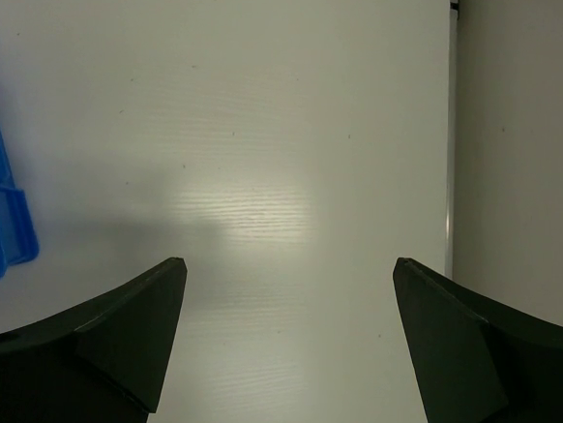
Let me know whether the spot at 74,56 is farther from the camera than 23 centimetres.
Yes.

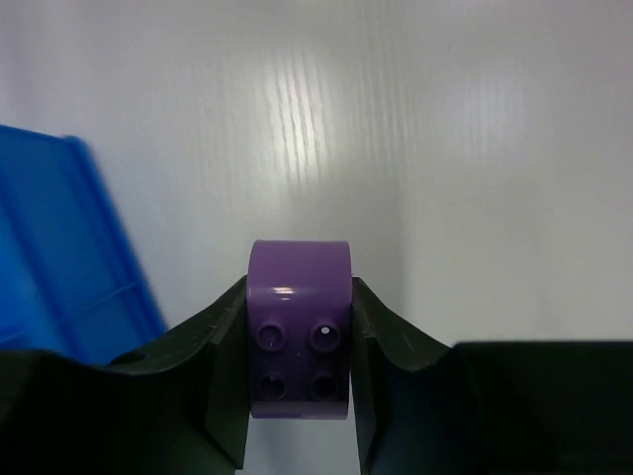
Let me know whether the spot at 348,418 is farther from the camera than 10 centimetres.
Yes.

